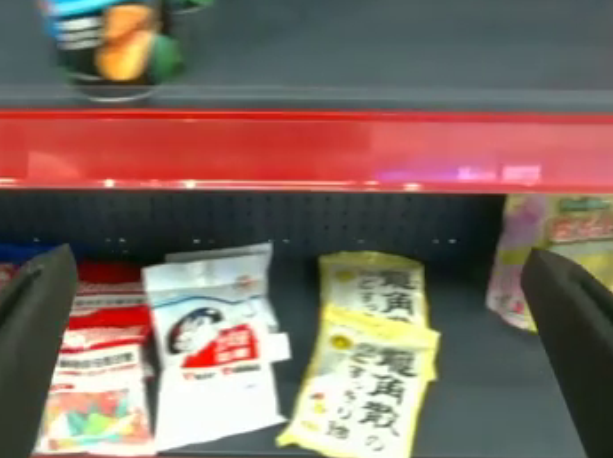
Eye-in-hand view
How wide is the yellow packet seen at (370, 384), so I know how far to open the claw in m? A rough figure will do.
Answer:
Looks like 0.12 m.
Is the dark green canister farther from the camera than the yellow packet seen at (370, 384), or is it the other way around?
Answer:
The yellow packet is more distant.
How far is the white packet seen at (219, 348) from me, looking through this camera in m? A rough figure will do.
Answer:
0.65 m from the camera.
